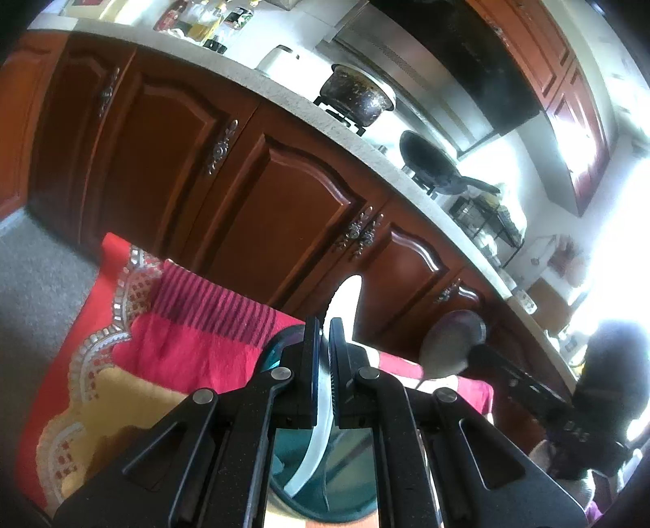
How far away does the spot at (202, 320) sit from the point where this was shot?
approx. 23 centimeters

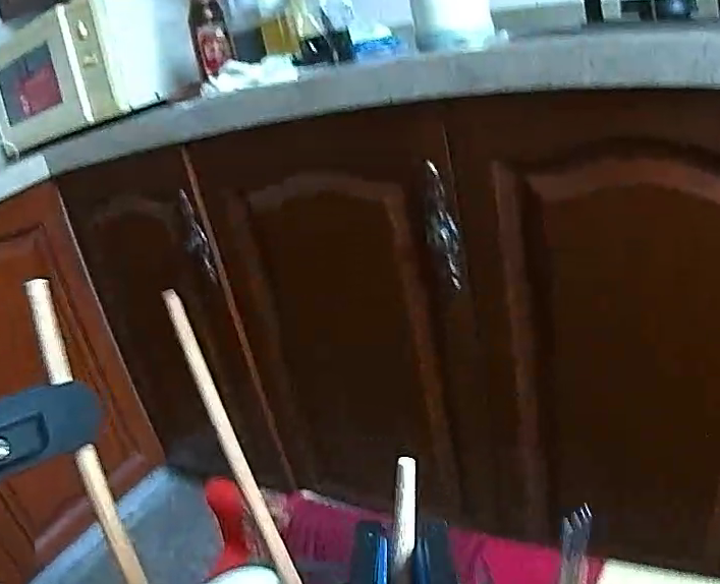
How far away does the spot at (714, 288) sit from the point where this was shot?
approx. 57 centimeters

